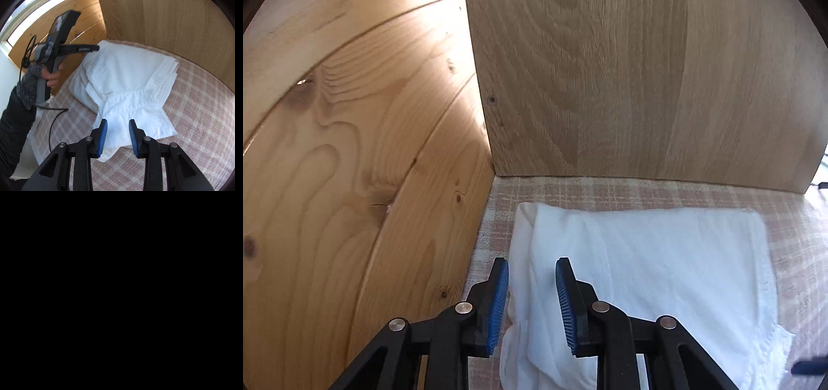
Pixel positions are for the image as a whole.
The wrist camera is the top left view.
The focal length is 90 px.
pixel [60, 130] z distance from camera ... 20.2 centimeters
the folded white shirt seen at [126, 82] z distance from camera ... 17.7 centimeters
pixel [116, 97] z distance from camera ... 16.7 centimeters
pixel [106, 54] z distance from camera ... 22.3 centimeters
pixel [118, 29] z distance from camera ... 25.4 centimeters
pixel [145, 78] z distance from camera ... 17.0 centimeters
